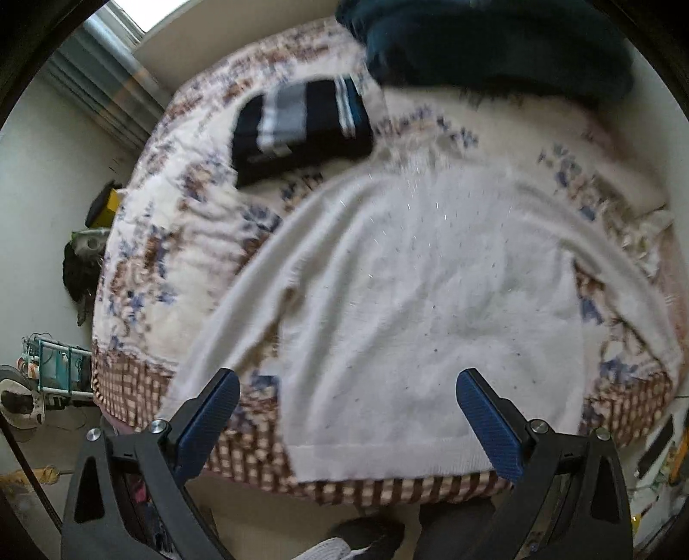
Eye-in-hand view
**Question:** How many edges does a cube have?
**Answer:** A cube has twelve edges.

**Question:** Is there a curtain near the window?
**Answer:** Yes, a curtain hangs near the window.

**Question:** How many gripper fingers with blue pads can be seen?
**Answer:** There are two gripper fingers with blue pads.

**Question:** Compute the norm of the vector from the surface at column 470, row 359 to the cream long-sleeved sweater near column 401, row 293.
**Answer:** approximately 13.2 cm

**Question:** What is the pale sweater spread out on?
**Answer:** A bed with a floral cover.

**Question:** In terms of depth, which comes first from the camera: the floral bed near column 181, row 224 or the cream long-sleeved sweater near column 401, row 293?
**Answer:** the cream long-sleeved sweater

